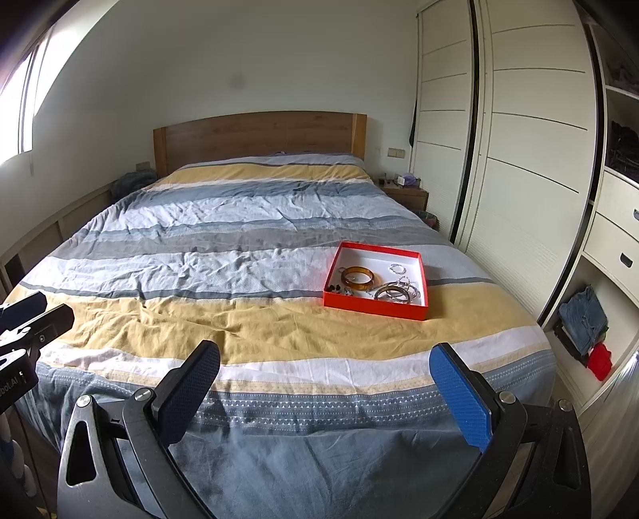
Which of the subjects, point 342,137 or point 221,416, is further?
point 342,137

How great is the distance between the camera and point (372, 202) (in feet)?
3.578

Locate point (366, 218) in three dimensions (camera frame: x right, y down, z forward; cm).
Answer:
(16.1, -20.8, 92.9)

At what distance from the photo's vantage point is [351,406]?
0.939ft

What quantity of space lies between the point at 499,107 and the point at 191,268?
1.685 meters

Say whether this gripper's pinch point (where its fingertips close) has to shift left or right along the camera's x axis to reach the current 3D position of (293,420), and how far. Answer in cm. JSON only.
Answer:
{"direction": "left", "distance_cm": 4.2}

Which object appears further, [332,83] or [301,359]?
[332,83]

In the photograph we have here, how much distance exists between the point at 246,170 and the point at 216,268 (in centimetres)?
117.1

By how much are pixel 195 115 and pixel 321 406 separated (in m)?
2.238

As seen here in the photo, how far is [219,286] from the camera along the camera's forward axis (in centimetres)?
51.3

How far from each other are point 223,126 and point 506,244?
2178mm

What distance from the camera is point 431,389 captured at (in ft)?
0.996

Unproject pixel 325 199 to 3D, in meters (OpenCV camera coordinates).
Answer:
(0.000, -0.336, 1.112)

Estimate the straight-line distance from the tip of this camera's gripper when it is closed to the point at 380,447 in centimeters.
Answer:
21.6

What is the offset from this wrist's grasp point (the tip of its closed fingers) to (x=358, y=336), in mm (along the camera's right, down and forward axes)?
(56, 73, 279)

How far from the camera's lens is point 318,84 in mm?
1606

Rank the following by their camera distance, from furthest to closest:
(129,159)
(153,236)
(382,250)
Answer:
(129,159) > (153,236) > (382,250)

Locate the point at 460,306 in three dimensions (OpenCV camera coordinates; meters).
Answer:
(0.293, 0.074, 0.473)

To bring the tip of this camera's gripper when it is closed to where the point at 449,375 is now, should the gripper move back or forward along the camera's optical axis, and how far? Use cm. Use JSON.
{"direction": "back", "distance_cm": 4.2}

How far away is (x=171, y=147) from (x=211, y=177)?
2.436ft

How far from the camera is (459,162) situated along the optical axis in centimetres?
140.6

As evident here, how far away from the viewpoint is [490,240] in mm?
1220

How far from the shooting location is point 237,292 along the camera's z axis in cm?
50.1

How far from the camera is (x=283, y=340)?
397 millimetres

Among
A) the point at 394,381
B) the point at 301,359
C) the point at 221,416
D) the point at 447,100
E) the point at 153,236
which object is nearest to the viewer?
the point at 221,416

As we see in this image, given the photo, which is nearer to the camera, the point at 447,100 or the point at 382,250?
the point at 382,250

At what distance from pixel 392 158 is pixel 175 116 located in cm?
201.0
